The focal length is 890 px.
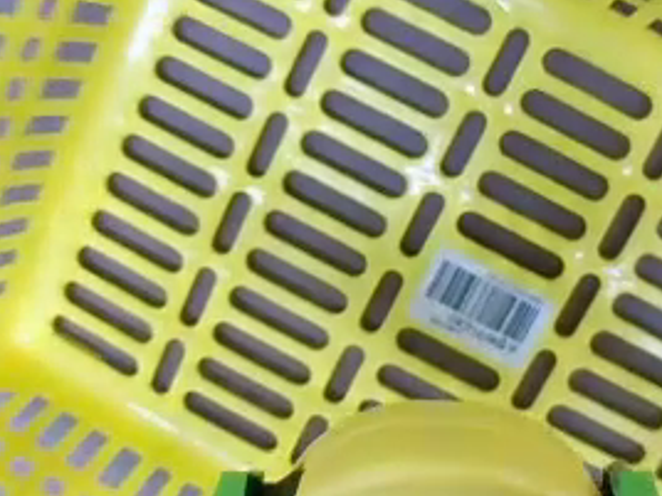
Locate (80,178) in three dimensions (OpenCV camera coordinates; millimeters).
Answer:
(-83, -22, 288)

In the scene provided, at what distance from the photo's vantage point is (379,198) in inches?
10.65

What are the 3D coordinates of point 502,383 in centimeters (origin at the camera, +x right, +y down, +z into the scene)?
(5.3, 4.3, 27.5)

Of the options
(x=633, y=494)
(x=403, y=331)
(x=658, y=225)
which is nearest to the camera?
(x=633, y=494)

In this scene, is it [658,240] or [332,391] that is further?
[332,391]

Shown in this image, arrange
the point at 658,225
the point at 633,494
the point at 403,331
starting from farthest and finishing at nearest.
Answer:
1. the point at 403,331
2. the point at 658,225
3. the point at 633,494

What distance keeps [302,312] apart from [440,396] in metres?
0.051

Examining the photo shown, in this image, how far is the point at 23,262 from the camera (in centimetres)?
29.2

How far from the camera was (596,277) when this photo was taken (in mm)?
262

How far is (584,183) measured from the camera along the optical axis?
25.8 centimetres

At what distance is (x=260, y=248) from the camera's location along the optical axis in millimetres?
282

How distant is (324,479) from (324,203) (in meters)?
0.162

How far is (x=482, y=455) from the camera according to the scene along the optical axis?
12.0 cm

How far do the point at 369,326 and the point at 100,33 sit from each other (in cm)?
12.3

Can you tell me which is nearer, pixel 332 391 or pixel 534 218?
pixel 534 218

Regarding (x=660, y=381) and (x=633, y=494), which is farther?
(x=660, y=381)

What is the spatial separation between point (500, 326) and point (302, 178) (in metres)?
0.076

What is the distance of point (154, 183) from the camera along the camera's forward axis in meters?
0.285

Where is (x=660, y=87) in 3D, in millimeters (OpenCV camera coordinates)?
(95, -47, 246)

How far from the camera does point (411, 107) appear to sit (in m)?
0.263

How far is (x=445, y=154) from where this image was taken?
0.266 metres

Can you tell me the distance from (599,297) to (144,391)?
154 millimetres

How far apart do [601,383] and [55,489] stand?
0.172 m
